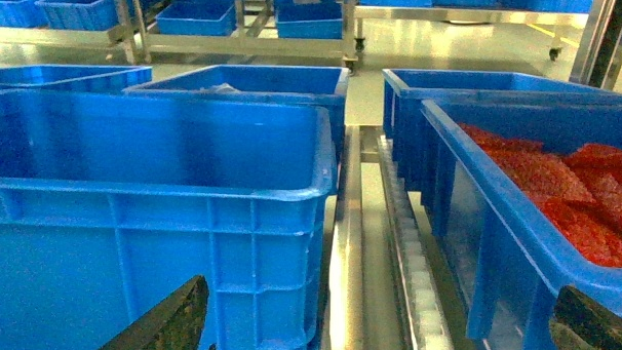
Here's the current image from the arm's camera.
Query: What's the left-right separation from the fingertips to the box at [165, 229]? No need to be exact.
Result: 124mm to the left.
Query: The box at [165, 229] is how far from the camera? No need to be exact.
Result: 272mm.
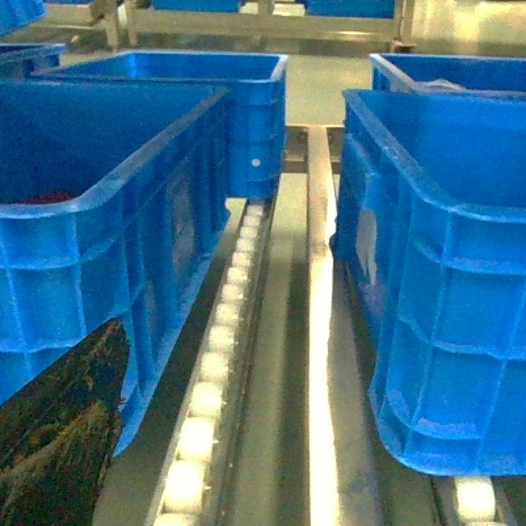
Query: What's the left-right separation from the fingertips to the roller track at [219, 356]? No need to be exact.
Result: 78mm to the left.
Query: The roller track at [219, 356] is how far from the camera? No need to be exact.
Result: 420mm.
